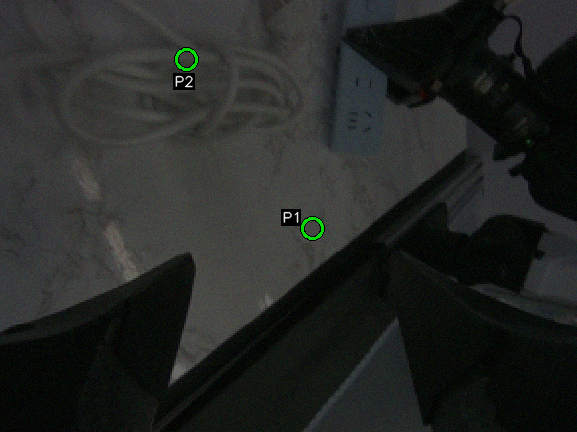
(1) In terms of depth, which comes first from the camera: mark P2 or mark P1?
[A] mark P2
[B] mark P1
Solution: [A]
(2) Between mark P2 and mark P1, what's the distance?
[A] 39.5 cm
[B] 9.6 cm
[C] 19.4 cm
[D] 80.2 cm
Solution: [C]
